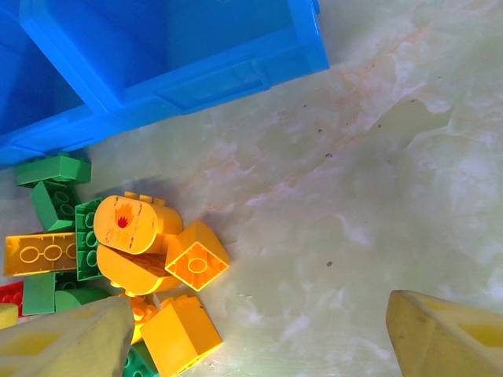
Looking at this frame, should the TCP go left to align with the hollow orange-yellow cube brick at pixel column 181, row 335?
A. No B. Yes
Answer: B. Yes
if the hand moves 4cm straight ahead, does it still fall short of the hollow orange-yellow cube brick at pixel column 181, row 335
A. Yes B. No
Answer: A. Yes
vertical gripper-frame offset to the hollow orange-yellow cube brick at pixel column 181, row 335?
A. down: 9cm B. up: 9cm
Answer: A. down: 9cm
